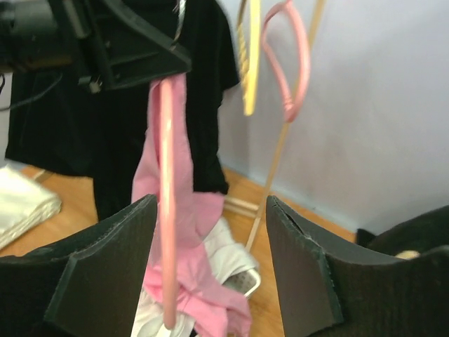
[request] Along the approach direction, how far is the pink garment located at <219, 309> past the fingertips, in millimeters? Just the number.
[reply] 22
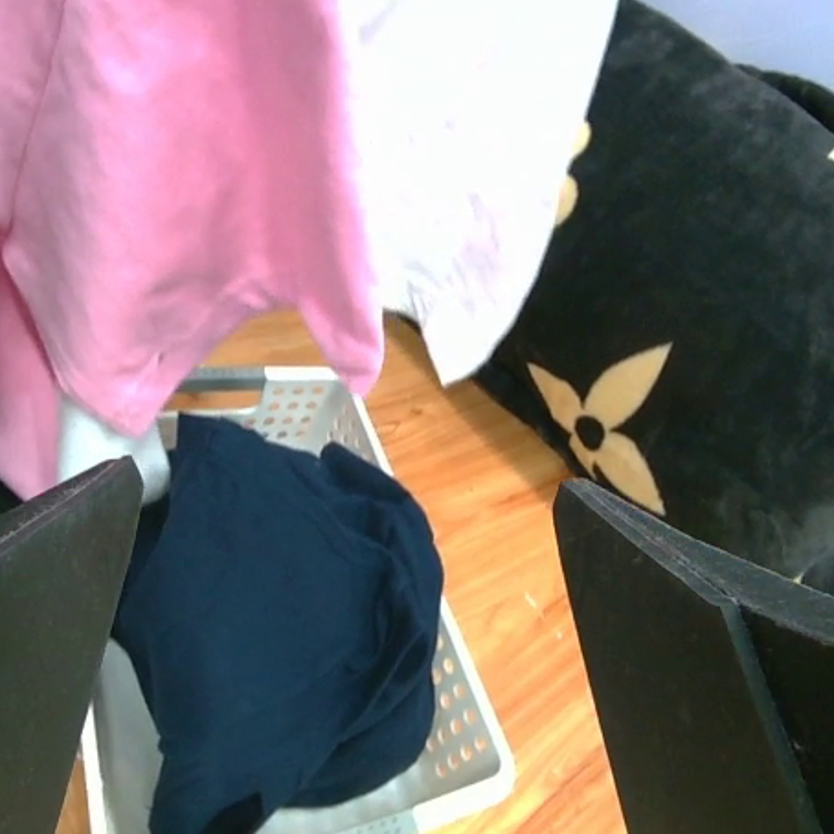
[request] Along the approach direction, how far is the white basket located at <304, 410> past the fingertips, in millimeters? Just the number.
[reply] 254
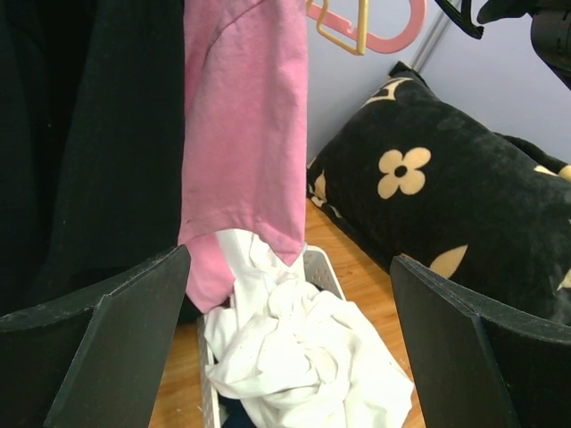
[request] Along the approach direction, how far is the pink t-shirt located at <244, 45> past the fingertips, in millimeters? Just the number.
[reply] 167
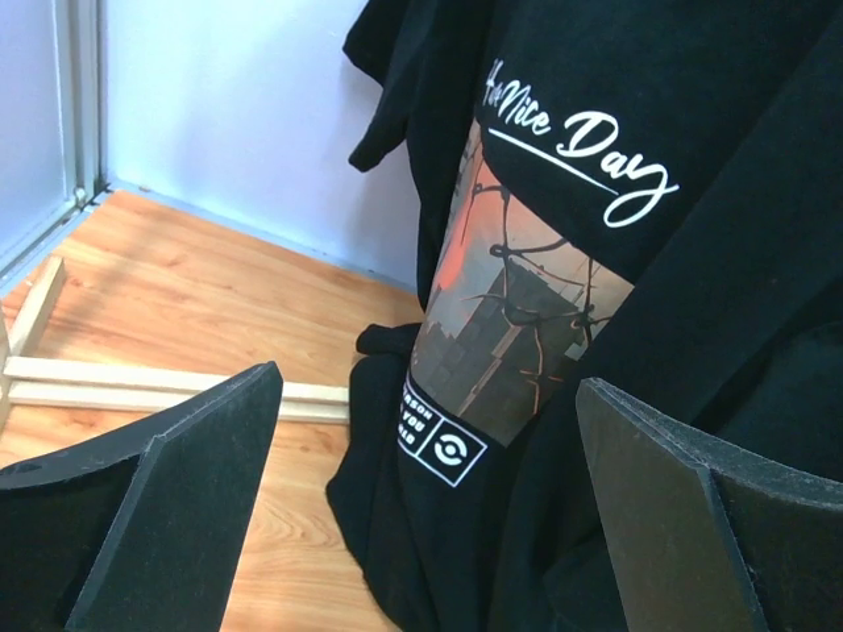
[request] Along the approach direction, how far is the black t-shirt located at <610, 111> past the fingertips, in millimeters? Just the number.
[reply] 126
